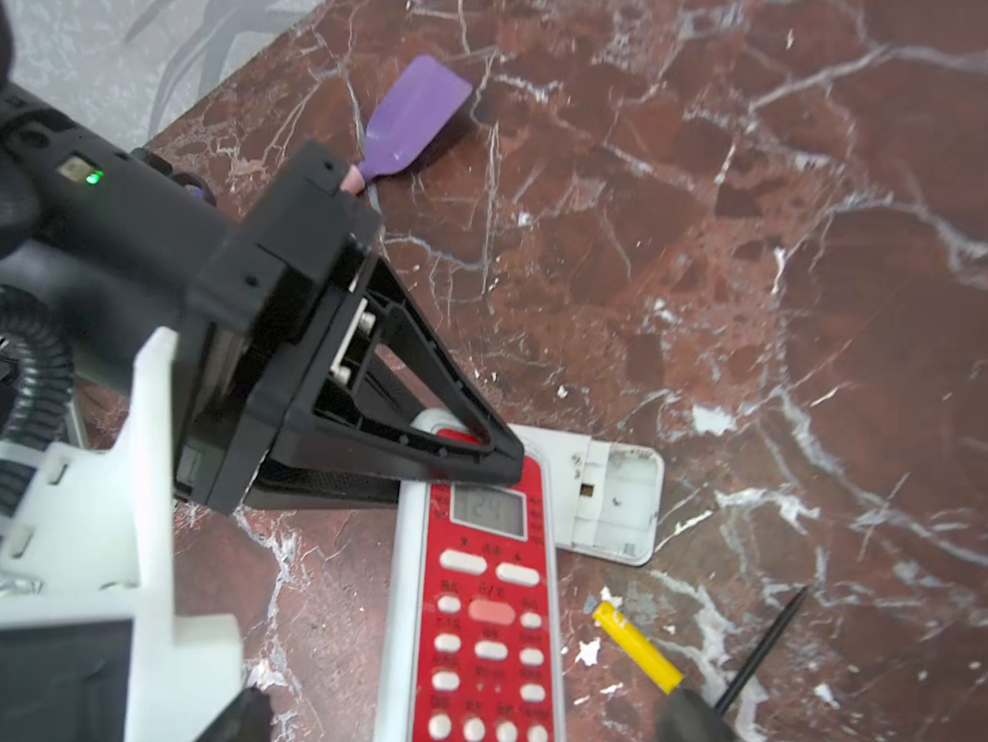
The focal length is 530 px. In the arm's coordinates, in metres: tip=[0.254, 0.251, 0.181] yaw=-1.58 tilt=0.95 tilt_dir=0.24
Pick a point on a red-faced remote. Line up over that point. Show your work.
Red-faced remote: at (479, 627)
Spot straight below the gripper: (518, 701)
Gap right in the picture: about -0.008 m
Gap up in the picture: about 0.017 m
Picture right, in the arm's axes = (cos(yaw), sin(yaw)) = (cos(-1.58), sin(-1.58)) = (-0.009, -1.000)
Picture up, in the arm's axes = (-sin(yaw), cos(yaw)) = (1.000, -0.009)
Move = gap right * picture right + gap up * picture up = -0.008 * (-0.009, -1.000) + 0.017 * (1.000, -0.009) = (0.017, 0.008) m
Goal = tip + move = (0.254, 0.251) + (0.017, 0.008) = (0.271, 0.259) m
Length of the move = sqrt(0.017^2 + 0.008^2) = 0.019 m
Lined up already (within 0.02 m)? 0.019 < 0.02, so yes
